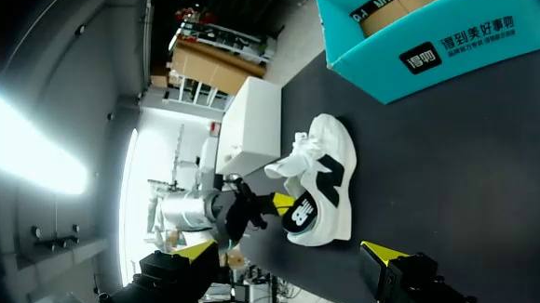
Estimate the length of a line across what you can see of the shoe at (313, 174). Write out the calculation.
Physical size ~ 23.8 cm
Edge pixels: (300, 133), (335, 238)
Size in the image = sqrt((335 - 300)**2 + (238 - 133)**2) = 111 px
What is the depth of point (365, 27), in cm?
37.5
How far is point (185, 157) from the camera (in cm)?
436.2
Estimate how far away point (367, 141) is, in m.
0.374
